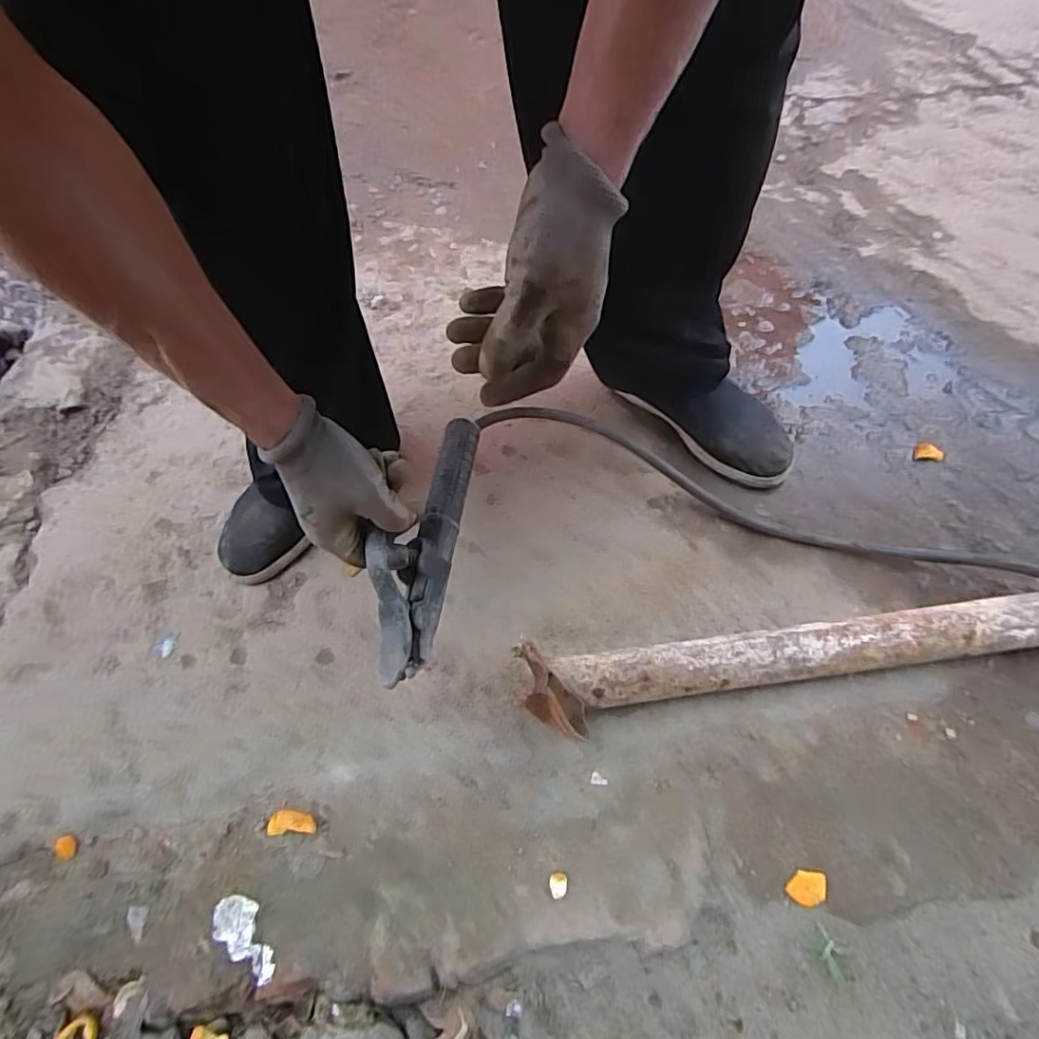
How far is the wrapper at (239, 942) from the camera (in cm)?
45.4
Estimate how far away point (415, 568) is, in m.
0.48
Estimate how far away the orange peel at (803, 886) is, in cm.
45.5
